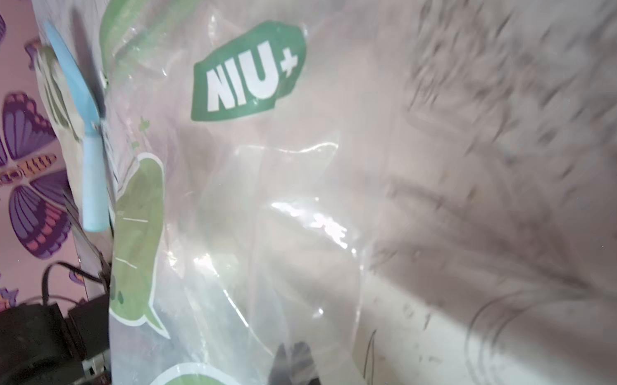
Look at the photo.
Input: Is pixel (379,215) at a shallower depth than pixel (608,67)? Yes or no?
Output: No.
Input: How far is pixel (277,58) from me, looking through this camera? (Unit: centimetres)
Output: The distance between the camera and pixel (277,58) comes out to 11.8 cm.
Input: Estimate the distance from the camera to pixel (571,107). (Unit: centimetres)
Output: Relative to the camera, pixel (571,107) sits at a depth of 7.5 cm.
Input: What's the spatial distance between pixel (508,372) and pixel (595,341)? (Unit: centimetres)
Output: The direct distance between pixel (508,372) and pixel (595,341) works out to 2.7 cm.
Input: Distance of pixel (322,83) from the lens? (Unit: centimetres)
Output: Pixel (322,83) lies at roughly 11.1 cm from the camera.
Input: Quick one: depth of pixel (508,372)? (Unit: centimetres)
Output: Along the camera's viewing axis, pixel (508,372) is 9.7 cm out.
Input: Does pixel (595,341) fall at a range of less than 18 cm from the camera? Yes or no?
Output: Yes.
